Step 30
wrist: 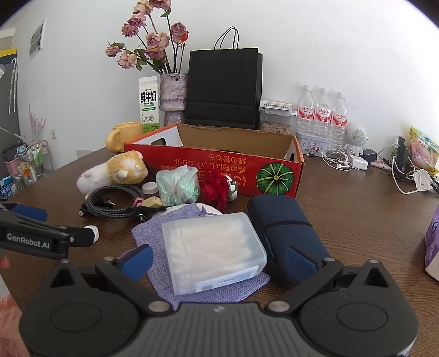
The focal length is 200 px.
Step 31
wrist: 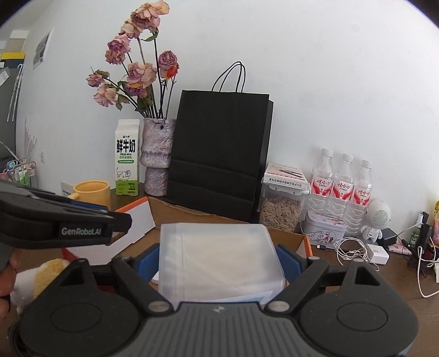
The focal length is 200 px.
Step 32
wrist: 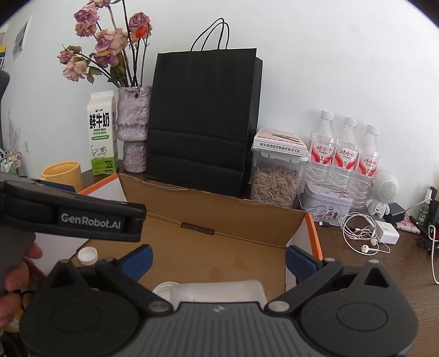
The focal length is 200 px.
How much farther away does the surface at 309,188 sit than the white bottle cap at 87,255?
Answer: About 16.4 centimetres.
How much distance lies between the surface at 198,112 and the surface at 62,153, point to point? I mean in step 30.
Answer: About 132.5 centimetres.
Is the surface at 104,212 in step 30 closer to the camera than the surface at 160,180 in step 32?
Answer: Yes.
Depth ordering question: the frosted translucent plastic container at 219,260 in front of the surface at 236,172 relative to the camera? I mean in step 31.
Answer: Yes.
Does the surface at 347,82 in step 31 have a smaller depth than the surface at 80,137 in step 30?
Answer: Yes.
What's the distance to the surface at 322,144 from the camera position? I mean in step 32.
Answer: About 40.7 centimetres.
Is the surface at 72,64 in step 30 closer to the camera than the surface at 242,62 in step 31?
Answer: No.
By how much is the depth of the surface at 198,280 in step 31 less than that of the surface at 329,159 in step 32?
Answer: 30.9 centimetres.
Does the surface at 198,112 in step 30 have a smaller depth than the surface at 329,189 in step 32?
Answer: No.
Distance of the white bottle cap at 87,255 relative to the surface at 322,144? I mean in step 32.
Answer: About 49.0 centimetres.
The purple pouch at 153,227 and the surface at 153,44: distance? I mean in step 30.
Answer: About 61.7 centimetres.
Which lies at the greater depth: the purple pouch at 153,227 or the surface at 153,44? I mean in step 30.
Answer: The surface at 153,44.
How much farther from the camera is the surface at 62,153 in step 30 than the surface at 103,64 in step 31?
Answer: 55.0 centimetres.
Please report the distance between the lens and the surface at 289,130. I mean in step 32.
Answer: About 46.1 centimetres.
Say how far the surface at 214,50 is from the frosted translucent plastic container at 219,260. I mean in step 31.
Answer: About 65.7 centimetres.
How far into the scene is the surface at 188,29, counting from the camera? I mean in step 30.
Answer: About 61.6 centimetres.
